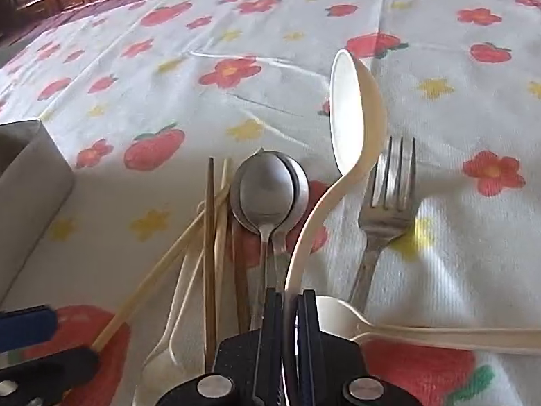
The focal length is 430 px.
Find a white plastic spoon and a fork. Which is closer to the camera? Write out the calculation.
White plastic spoon: at (339, 317), depth ≈ 15.9 cm
Fork: at (389, 210), depth ≈ 21.2 cm
Compare the depths: 15.9 < 21.2
Answer: white plastic spoon
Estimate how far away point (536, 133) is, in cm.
22.9
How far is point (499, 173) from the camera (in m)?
0.214
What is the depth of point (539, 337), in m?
0.146
